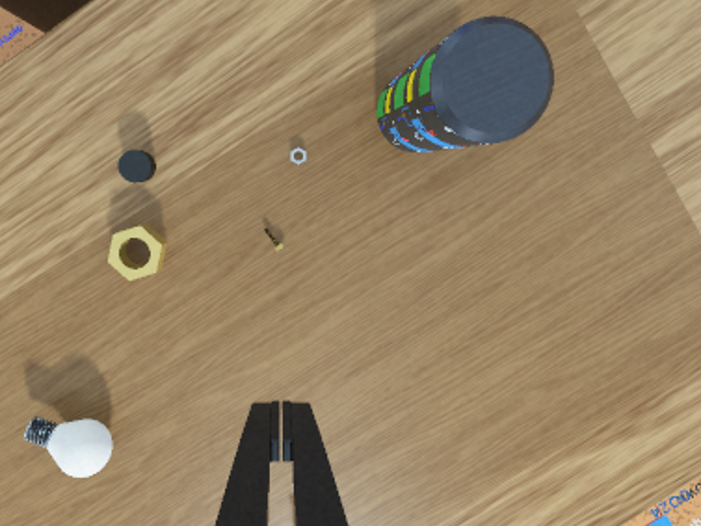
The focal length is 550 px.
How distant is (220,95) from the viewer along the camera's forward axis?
346 millimetres

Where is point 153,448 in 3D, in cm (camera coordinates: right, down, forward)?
(-14.1, 13.1, 38.0)

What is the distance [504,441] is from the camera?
41.4 centimetres

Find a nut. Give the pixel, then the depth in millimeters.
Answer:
(123, 259), 345 millimeters

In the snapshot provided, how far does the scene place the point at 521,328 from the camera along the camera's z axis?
1.315ft

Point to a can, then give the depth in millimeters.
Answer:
(469, 88), 234 millimeters

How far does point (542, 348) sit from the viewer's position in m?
0.41

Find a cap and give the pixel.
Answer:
[136, 166]

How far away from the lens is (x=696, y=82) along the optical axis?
0.39 meters

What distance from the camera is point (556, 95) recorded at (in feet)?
1.24

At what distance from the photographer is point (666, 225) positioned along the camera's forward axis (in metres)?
0.40

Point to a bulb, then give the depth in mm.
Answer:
[73,445], 338 mm

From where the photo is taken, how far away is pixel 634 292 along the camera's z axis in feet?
1.34
